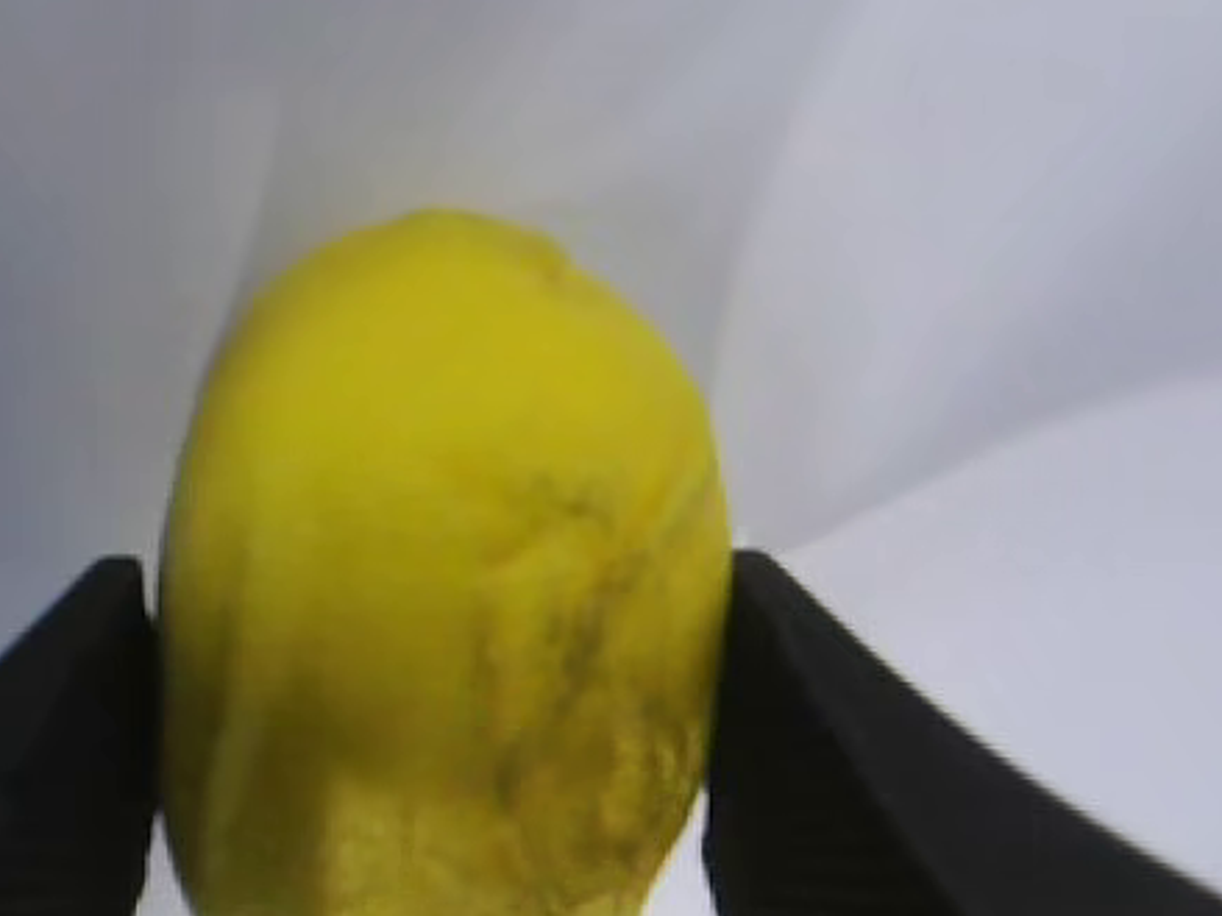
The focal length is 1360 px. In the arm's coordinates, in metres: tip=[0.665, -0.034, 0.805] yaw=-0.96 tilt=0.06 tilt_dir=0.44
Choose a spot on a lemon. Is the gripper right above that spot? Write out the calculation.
Lemon: at (446, 625)
Spot straight below the gripper: (424, 650)
Gap right in the image ≈ 0.001 m
Gap up in the image ≈ 0.015 m
Image right, in the arm's axes = (cos(yaw), sin(yaw)) = (cos(-0.96), sin(-0.96)) = (0.574, -0.819)
Image up, in the arm's axes = (-sin(yaw), cos(yaw)) = (0.819, 0.574)
Move = gap right * image right + gap up * image up = 0.001 * (0.574, -0.819) + 0.015 * (0.819, 0.574) = (0.013, 0.008) m
Target = tip + move = (0.665, -0.034) + (0.013, 0.008) = (0.678, -0.026) m
Distance to move = sqrt(0.013^2 + 0.008^2) = 0.015 m
Lined up (within 0.02 m)? 0.015 < 0.02, so yes
